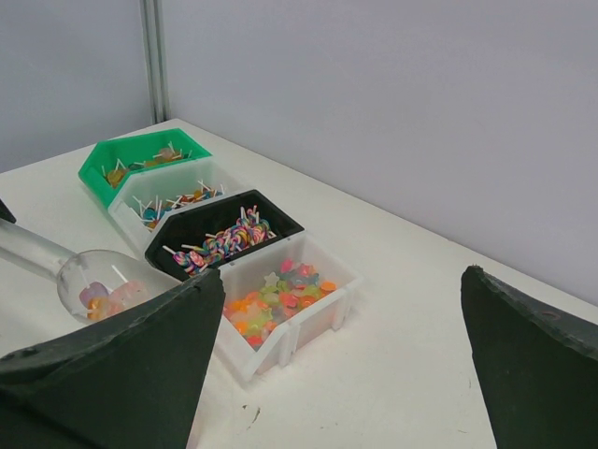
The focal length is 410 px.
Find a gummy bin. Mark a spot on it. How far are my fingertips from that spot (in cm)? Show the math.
Where the fingertips would meet: pixel (341, 276), depth ≈ 14.9 cm
Gummy bin: pixel (166, 182), depth ≈ 64.4 cm
Forward = object depth - fingertip depth = 64.4 - 14.9 = 49.5 cm
Right of the fingertips ≈ -28.4 cm
Down from the fingertips ≈ -9.0 cm
Total distance = √(forward² + right² + down²) = √(49.5² + (-28.4)² + (-9.0)²) = 57.8 cm
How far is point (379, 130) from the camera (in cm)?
71.5
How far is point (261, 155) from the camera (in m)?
0.890
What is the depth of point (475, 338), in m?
0.133
